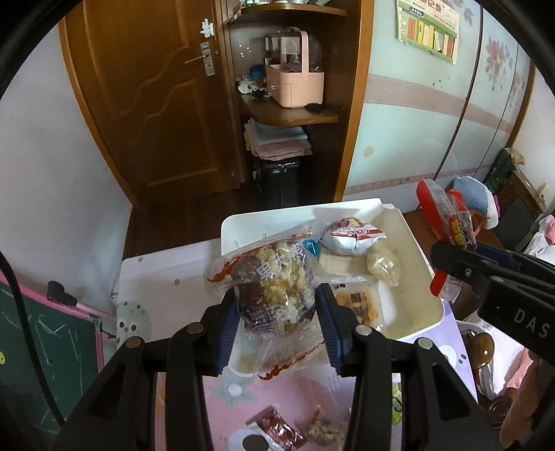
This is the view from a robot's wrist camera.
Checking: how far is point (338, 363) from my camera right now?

about 0.07 meters

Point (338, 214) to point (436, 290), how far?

about 0.27 meters

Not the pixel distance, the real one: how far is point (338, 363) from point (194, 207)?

about 1.45 meters

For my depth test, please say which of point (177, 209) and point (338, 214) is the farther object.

point (177, 209)

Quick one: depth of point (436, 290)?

about 0.12 meters

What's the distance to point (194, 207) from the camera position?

about 1.38 meters

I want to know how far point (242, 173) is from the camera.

about 1.40 meters

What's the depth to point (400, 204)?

about 1.21 meters

